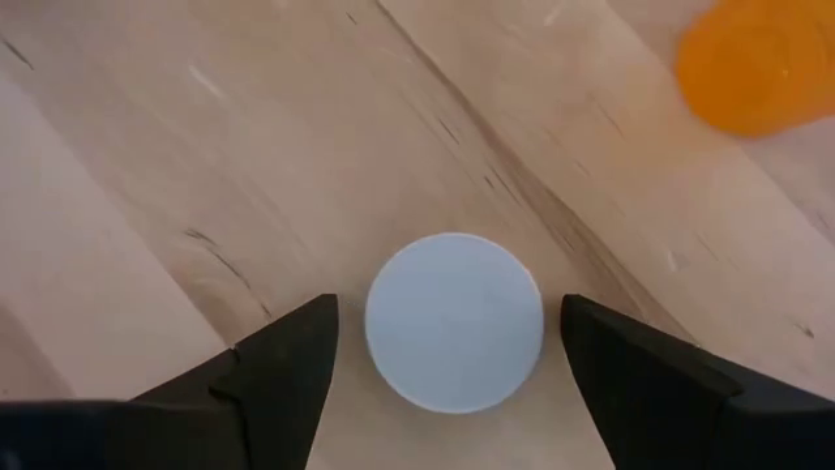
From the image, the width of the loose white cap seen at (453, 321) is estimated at 4cm.
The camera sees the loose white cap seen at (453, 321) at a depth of 10cm.
